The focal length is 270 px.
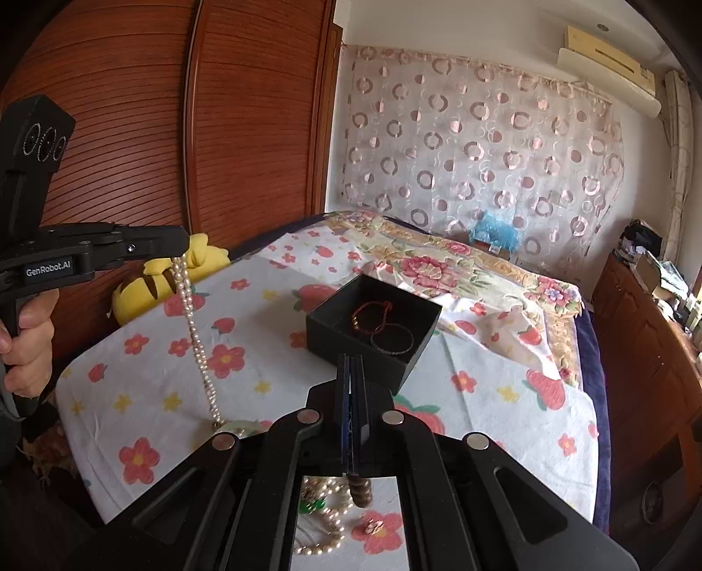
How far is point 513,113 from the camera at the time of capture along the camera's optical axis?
51.66 inches

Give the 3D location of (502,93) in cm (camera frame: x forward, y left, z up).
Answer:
(127.5, -107.4, 142.7)

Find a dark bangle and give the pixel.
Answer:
(392, 342)

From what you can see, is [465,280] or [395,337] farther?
[465,280]

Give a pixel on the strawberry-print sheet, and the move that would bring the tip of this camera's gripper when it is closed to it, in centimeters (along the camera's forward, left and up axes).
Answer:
(145,386), offset (11.6, 25.1, -7.3)

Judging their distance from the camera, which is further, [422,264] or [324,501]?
[422,264]

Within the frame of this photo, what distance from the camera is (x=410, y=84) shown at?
61.57 inches

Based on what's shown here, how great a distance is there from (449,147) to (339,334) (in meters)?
1.959

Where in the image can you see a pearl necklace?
(196, 334)

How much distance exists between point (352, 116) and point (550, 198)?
5.559 ft

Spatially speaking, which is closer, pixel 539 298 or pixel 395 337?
pixel 395 337

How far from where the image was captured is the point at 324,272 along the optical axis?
0.983 meters

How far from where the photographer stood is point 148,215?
0.690 m

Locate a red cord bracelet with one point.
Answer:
(370, 317)

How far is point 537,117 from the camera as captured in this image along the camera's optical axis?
4.023 ft

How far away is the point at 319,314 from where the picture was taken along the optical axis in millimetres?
325

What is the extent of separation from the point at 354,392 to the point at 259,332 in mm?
285

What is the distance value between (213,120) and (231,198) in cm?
33.3

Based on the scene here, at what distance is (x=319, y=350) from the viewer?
319 mm

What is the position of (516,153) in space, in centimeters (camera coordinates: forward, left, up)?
(146.0, -118.4, 101.7)

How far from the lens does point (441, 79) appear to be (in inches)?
56.37
